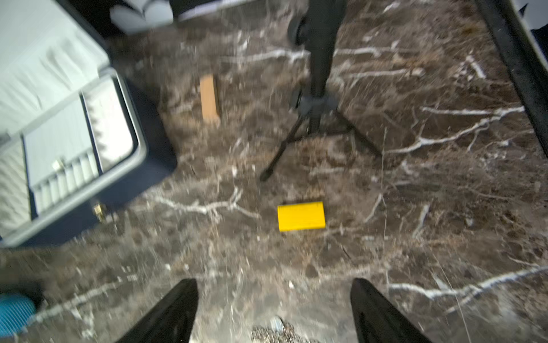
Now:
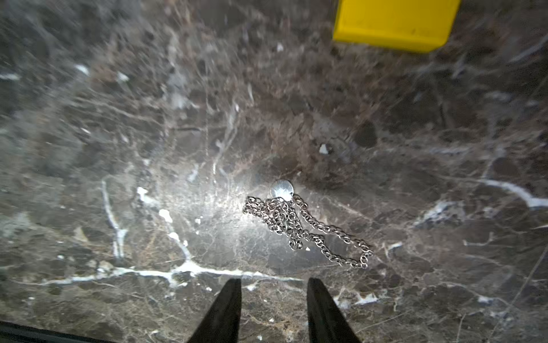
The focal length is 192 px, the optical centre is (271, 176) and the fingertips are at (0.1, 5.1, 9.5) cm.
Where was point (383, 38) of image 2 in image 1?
[302, 225]
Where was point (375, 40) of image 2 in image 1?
[297, 228]
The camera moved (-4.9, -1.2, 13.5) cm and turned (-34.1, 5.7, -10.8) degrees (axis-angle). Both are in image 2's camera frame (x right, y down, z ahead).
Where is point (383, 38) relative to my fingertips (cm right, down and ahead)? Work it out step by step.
In image 1: (302, 225)
Lens distortion: small
Without the rotation = (302, 225) rotated by (34.1, -5.7, 10.8) degrees = (284, 111)
Shift in x = 284 - 383 = -99 px
Pixels from centre = 284 - 271 = 13 px
Depth = (focal length · move right - pixels from centre · move ahead) / shift = (192 · (-4.9) - 13 · 13.5) / (-99) = (-940.8 - 175.5) / (-99) = -1116.3 / (-99) = 11.3 cm
Right of the camera ≈ 6.6 cm
Down from the camera ≈ -7.6 cm
From the fingertips = (right, down, depth) - fingertips = (6.6, -7.6, 11.3) - (0.1, 5.1, 9.5) = (6.5, -12.7, 1.8) cm
Between the fingers? no
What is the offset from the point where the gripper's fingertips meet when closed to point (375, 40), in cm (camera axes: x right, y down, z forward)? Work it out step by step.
In image 1: (297, 228)
Lens distortion: small
Without the rotation = (297, 228) rotated by (34.1, -5.7, 10.8) degrees = (278, 113)
Shift in x = 278 - 375 = -97 px
Pixels from centre = 278 - 271 = 7 px
Depth = (focal length · move right - pixels from centre · move ahead) / shift = (192 · (-4.9) - 7 · 13.5) / (-97) = (-940.8 - 94.5) / (-97) = -1035.3 / (-97) = 10.7 cm
Right of the camera ≈ 5.8 cm
Down from the camera ≈ -7.1 cm
From the fingertips = (right, down, depth) - fingertips = (5.8, -7.1, 10.7) - (0.1, 5.1, 9.5) = (5.7, -12.2, 1.2) cm
Between the fingers? no
